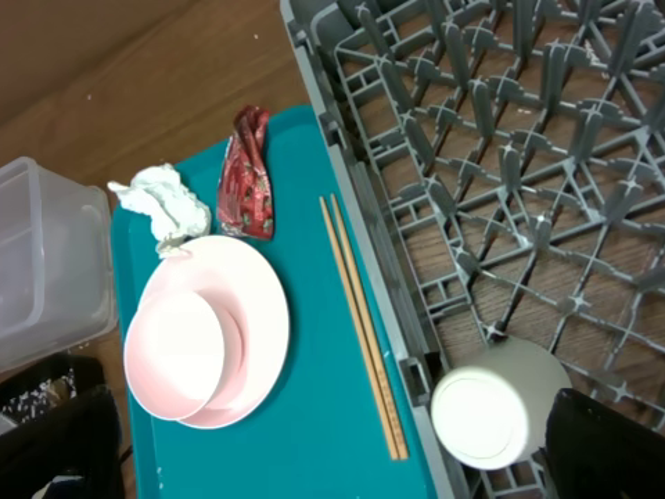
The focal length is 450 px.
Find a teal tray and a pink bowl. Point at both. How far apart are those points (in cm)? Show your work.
Teal tray: at (302, 451), depth ≈ 40.1 cm
Pink bowl: at (183, 355), depth ≈ 45.5 cm
Offset across the image ≈ 14.4 cm
Depth offset = 45.5 - 40.1 = 5.4 cm
Distance = √(offset across the image² + depth offset²) = √(14.4² + 5.4²) = 15.4 cm
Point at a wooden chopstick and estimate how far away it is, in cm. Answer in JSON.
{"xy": [330, 230], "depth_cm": 42.5}
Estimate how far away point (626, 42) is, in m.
0.308
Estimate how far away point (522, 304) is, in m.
0.347
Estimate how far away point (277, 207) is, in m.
0.458
